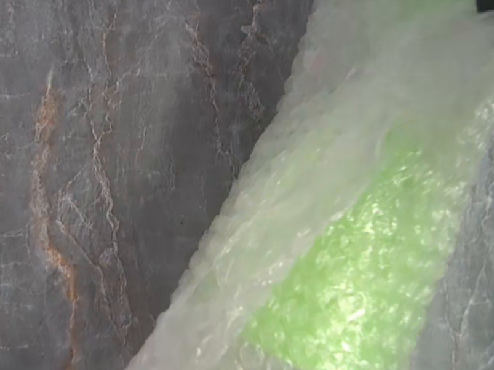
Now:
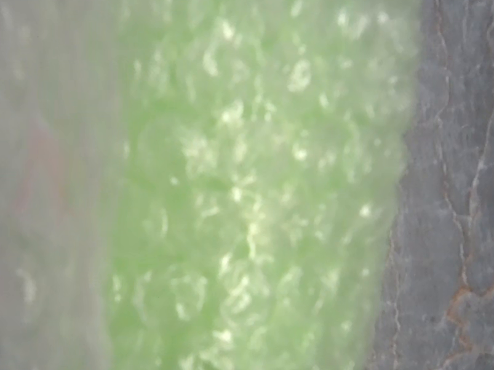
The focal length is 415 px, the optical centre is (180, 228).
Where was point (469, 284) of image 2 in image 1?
out of view
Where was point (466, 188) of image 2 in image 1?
[460, 314]
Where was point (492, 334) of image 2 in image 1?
out of view
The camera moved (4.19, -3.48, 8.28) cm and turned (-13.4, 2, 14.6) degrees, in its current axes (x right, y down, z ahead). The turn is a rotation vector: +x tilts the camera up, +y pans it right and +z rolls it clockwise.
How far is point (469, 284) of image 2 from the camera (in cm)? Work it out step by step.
In image 1: out of view, so can't triangulate
Depth ≈ 15.7 cm
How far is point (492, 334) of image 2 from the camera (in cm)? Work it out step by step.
In image 1: out of view, so can't triangulate
Depth ≈ 16.1 cm
